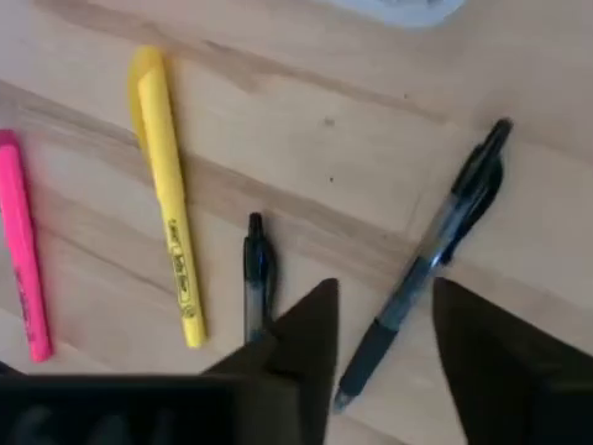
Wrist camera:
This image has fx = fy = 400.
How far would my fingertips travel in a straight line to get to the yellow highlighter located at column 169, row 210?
Measured at the fingertips, my distance to the yellow highlighter located at column 169, row 210 is 11.5 cm.
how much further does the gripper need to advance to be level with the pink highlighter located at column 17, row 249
Measured along the approach axis, the fingertips are short of the pink highlighter located at column 17, row 249 by 10.3 cm.
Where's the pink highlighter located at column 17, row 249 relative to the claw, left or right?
To center on the pink highlighter located at column 17, row 249, the arm must translate left.
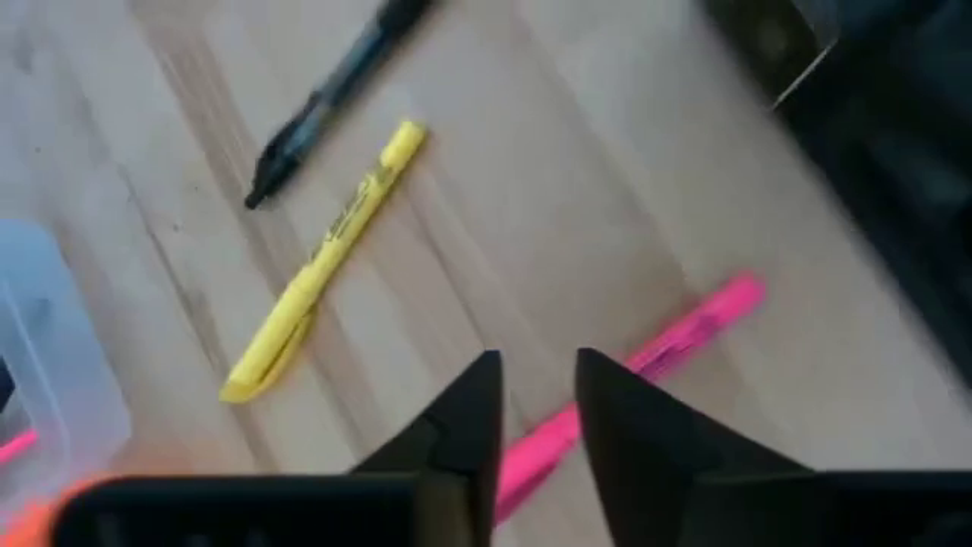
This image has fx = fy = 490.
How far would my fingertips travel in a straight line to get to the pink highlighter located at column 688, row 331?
Measured at the fingertips, my distance to the pink highlighter located at column 688, row 331 is 6.6 cm.
